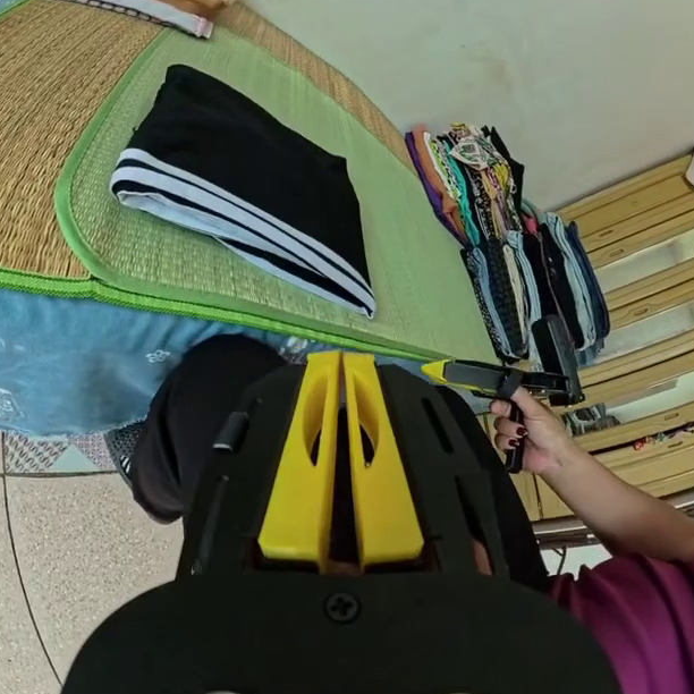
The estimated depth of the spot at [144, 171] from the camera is 21.9 cm.
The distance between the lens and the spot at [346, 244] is 46.3 cm.
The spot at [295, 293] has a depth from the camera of 39.4 cm.
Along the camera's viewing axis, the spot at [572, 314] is 98.7 cm out.
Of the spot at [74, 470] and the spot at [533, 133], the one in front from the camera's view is the spot at [74, 470].
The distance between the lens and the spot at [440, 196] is 115.0 cm.
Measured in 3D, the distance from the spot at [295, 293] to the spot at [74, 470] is 68.3 cm.
